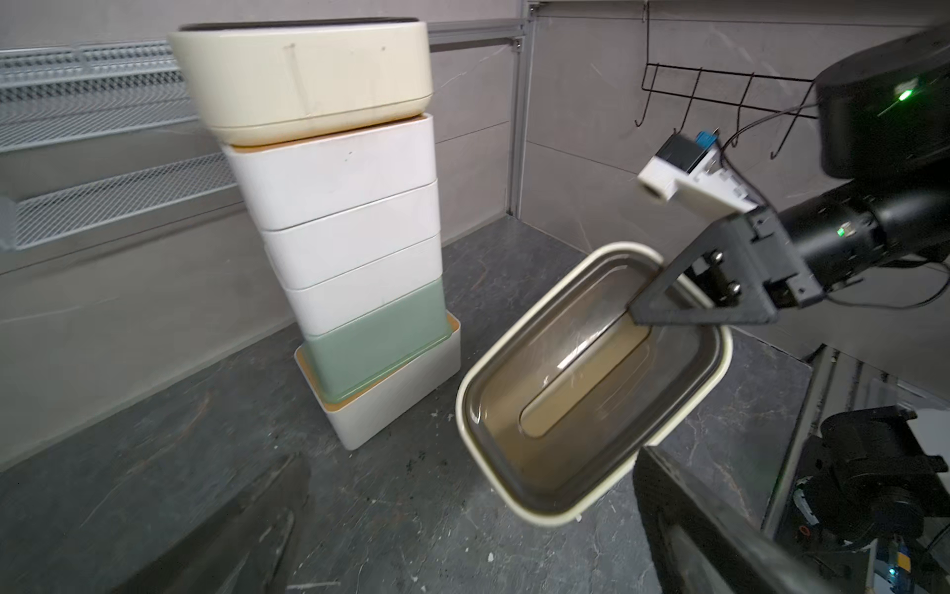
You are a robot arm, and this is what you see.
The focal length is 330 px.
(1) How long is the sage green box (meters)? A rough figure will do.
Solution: 0.17 m
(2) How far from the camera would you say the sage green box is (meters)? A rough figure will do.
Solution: 0.41 m
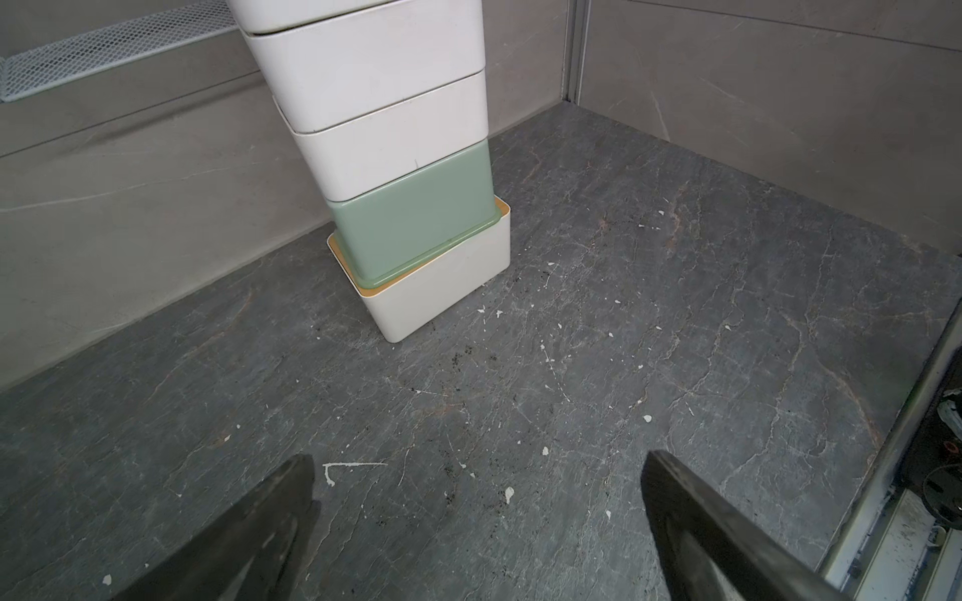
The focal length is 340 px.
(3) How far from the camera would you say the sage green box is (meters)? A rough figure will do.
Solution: 0.35 m
